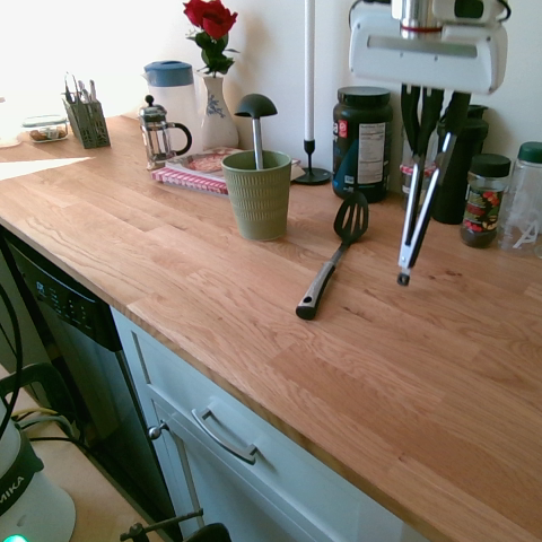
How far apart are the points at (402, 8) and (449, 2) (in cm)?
5.3
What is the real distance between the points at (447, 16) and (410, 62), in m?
0.076
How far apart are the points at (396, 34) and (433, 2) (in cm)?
6.8
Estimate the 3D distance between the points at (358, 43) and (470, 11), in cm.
15.3
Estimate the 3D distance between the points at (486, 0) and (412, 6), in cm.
7.8
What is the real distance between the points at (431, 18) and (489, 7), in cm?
6.0
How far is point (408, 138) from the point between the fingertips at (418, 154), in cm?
3.1
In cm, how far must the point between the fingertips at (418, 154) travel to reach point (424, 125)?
4.9
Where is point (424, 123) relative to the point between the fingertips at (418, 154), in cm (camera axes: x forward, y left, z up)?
-4.3, 0.1, 3.0
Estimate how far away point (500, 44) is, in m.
0.495
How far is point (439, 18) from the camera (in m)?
0.491
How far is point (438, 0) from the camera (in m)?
0.481
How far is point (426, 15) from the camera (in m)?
0.494
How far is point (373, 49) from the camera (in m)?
0.574
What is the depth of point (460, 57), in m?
0.524
